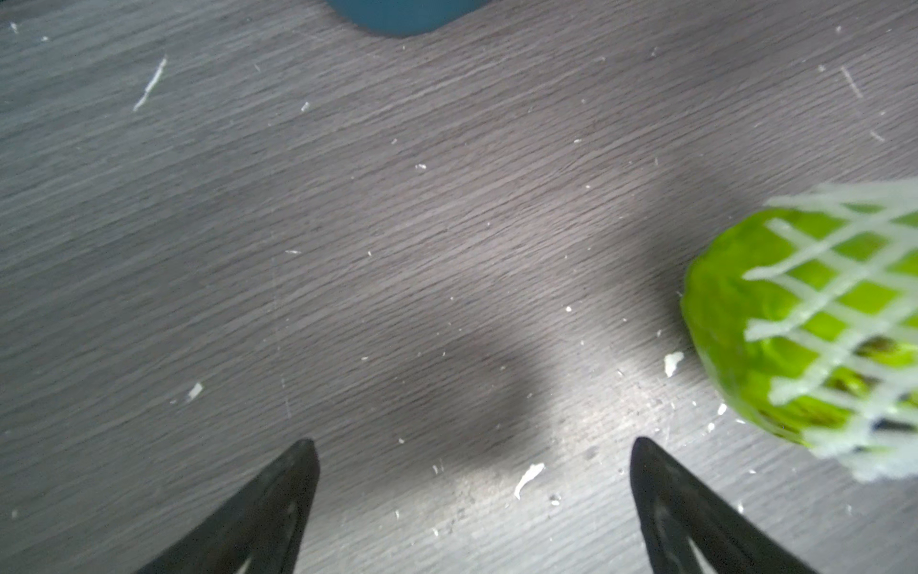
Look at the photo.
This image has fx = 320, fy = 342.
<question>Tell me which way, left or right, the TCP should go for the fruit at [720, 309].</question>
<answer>right</answer>
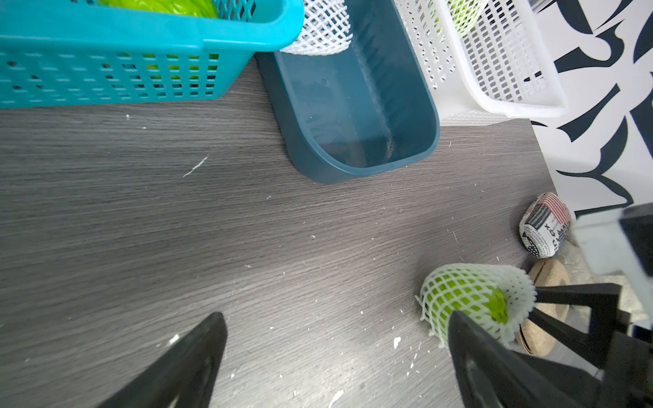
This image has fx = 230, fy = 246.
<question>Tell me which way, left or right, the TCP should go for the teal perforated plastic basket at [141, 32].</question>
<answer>left</answer>
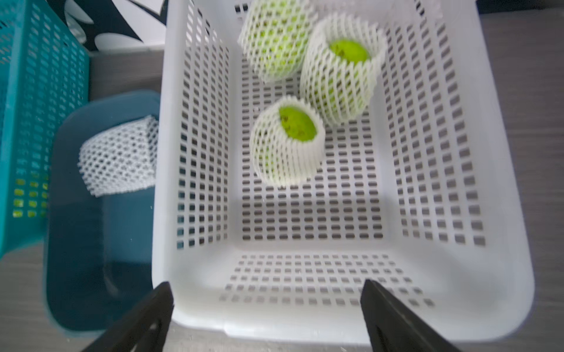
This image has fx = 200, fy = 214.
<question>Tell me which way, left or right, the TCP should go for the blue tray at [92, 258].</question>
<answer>left</answer>
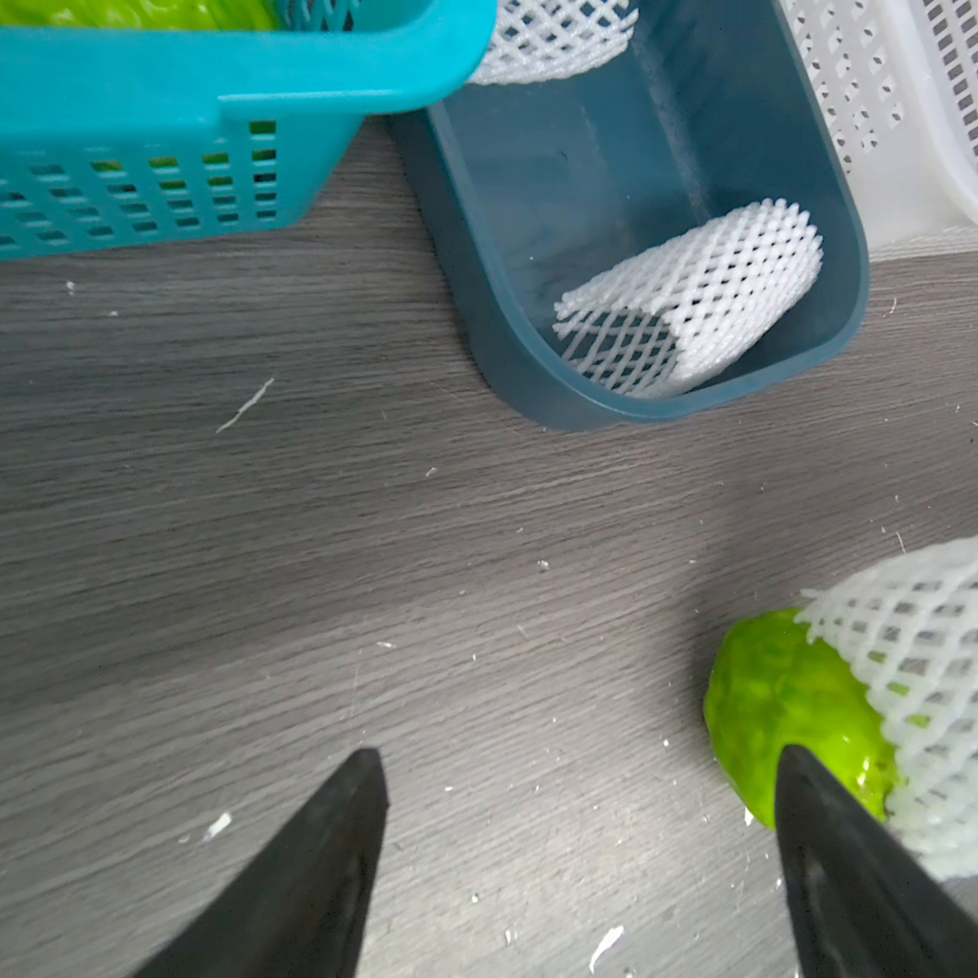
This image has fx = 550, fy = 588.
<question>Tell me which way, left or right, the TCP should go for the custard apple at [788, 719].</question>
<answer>right</answer>
